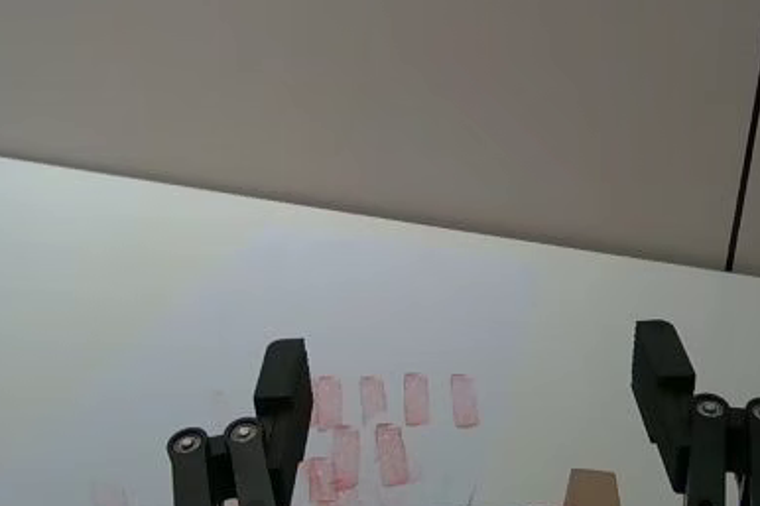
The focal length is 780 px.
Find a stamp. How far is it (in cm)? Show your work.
Pixel: (591, 489)
Opposite edges: (565, 489), (618, 498)
Apparent size = sqrt((618 - 565)^2 + (498 - 489)^2) = 54 px
Real size ≈ 2.1 cm
Depth = focal length * real size / apparent size = 780 * 2.1 / 54 = 30.3 cm
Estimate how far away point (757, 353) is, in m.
0.440
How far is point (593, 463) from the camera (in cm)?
37.0
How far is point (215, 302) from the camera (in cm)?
47.9
